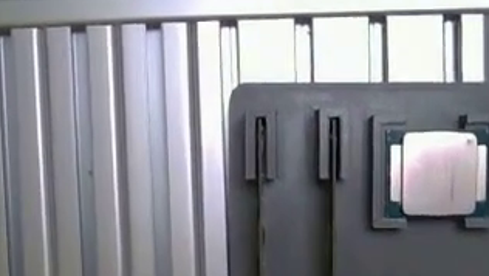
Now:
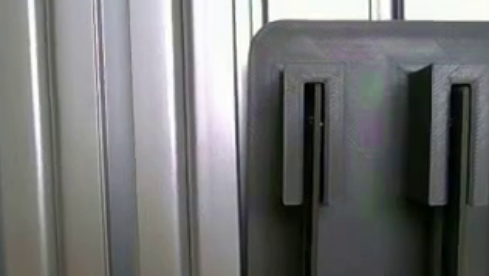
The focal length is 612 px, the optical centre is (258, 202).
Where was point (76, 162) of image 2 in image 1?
[135, 161]
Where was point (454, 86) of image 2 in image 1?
[330, 118]
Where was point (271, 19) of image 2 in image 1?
[240, 83]
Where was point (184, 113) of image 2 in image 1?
[194, 134]
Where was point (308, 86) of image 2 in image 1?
[257, 119]
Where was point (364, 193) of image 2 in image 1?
[292, 175]
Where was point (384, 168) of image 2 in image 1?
[303, 162]
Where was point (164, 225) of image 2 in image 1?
[184, 195]
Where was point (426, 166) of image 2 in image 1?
[319, 159]
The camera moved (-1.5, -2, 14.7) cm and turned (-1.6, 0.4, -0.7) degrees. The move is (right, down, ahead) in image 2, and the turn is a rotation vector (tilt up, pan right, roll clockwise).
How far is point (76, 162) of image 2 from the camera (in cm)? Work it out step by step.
Same point in image 1: (135, 161)
Lens distortion: small
With the camera's turn undone = (135, 161) rotated by (1.6, -0.4, 0.7) degrees = (131, 142)
Parallax in x = 131 - 76 = 55 px
Pixels from centre = 131 - 258 = -127 px
Depth = (focal length * move right - pixels from centre * move ahead) / parallax = (612 * (-1.5) - (-127) * 14.7) / 55 = (-918 - (-1866.9)) / 55 = 948.9 / 55 = 17.3 cm
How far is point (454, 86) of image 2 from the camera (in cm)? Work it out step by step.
Same point in image 1: (330, 118)
Lens distortion: small
With the camera's turn undone = (330, 118) rotated by (1.6, -0.4, 0.7) degrees = (327, 101)
Parallax in x = 327 - 454 = -127 px
Pixels from centre = 327 - 258 = 69 px
Depth = (focal length * move right - pixels from centre * move ahead) / parallax = (612 * (-1.5) - 69 * 14.7) / (-127) = (-918 - 1014.3) / (-127) = -1932.3 / (-127) = 15.2 cm
